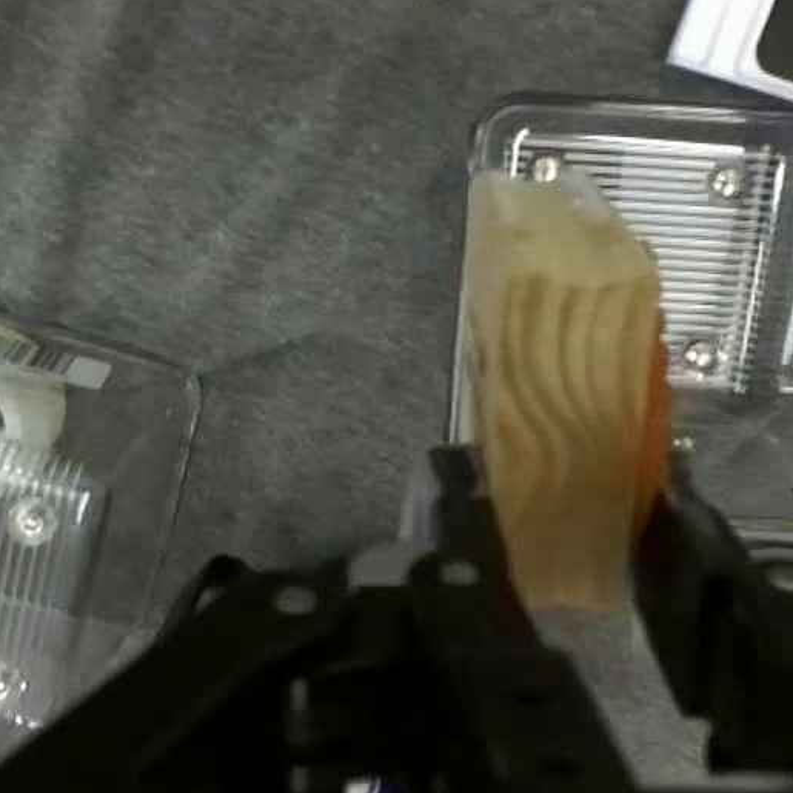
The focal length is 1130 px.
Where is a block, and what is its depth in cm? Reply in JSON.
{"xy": [572, 385], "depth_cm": 15.3}
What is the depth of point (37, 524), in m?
0.29
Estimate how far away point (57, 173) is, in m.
0.34
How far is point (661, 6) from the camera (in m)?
0.31
